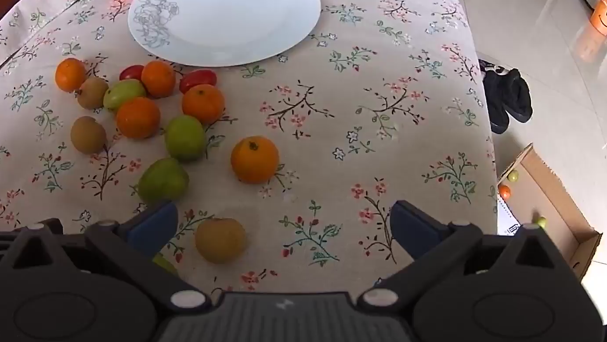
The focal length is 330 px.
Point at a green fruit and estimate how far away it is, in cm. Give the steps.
Location: (184, 136)
Opposite edges: (185, 115), (185, 160)
Apparent size = 160 - 115 = 45 px
Real size ≈ 3.1 cm
Distance from the camera = focal length × real size / apparent size = 330 × 3.1 / 45 = 22.7 cm
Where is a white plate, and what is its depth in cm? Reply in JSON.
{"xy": [221, 9], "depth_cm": 33.1}
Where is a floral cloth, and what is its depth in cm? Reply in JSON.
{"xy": [374, 114], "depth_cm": 26.3}
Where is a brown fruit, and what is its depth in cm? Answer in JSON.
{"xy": [94, 89], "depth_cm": 23.6}
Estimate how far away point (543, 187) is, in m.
0.56
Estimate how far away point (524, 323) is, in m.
0.04
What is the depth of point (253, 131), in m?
0.24
